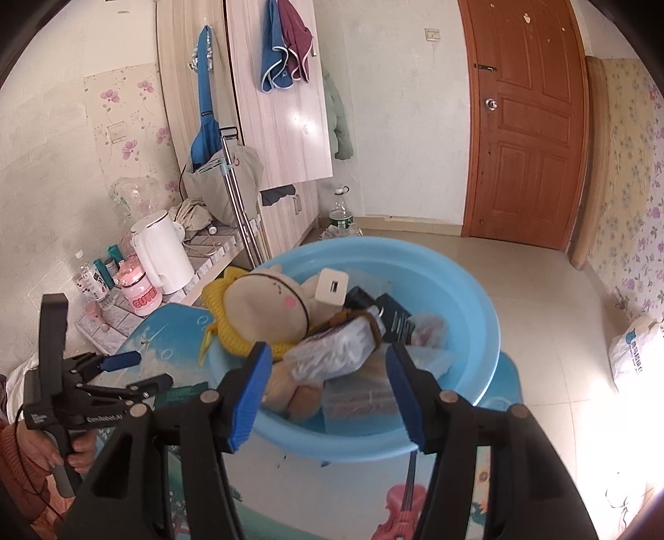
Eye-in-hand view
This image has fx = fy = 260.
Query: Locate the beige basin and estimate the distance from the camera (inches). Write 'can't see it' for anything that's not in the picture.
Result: can't see it
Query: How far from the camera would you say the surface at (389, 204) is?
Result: Around 62.1 inches
